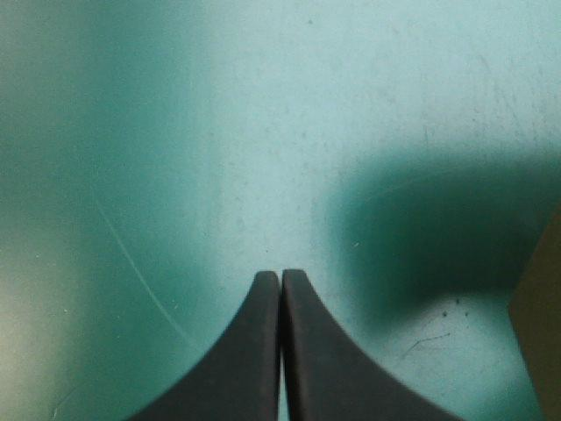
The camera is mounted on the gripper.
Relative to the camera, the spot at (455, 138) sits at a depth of 32.4 centimeters.
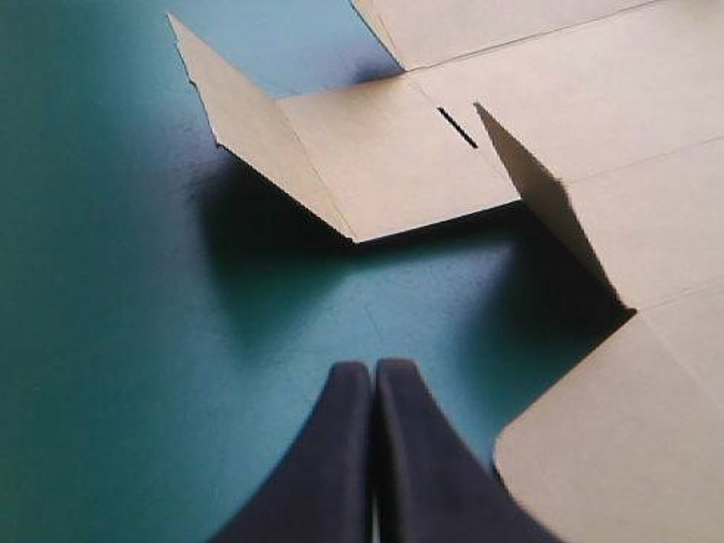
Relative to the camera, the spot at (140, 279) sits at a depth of 38.6 centimeters.
